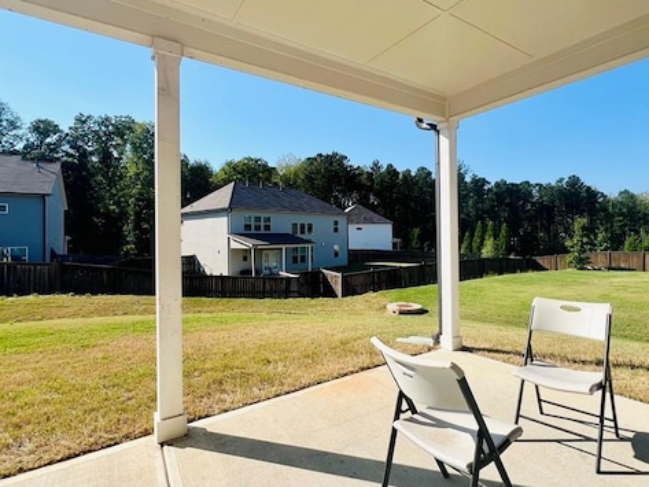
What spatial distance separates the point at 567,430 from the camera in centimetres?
213

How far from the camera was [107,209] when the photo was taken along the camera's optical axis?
968 inches

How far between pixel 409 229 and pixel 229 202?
19.6 meters

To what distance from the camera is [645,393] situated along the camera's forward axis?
2.52 m

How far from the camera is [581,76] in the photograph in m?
2.49

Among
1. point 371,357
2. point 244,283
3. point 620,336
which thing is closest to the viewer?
point 371,357

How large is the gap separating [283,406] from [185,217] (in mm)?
17695

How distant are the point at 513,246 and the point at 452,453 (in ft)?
109

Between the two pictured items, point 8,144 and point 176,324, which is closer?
point 176,324

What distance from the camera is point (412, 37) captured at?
243cm

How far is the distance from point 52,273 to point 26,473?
10705 millimetres

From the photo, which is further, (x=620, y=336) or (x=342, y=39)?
(x=620, y=336)

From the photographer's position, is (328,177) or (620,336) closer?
(620,336)

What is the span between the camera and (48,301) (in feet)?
28.9

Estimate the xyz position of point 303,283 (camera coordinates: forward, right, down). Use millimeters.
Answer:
(12959, -657, 1443)

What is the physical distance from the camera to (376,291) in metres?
12.5

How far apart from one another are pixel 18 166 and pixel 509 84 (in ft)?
61.9

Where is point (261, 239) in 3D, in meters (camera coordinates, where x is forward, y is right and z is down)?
(17.06, -2.91, -0.24)

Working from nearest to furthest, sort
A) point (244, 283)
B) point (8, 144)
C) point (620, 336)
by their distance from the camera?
point (620, 336), point (244, 283), point (8, 144)

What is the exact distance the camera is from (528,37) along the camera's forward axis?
7.75 feet

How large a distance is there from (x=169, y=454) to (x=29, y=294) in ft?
35.3

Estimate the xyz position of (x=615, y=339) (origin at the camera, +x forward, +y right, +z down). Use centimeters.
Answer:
(480, 443, 145)

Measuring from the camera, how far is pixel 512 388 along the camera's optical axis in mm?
2748
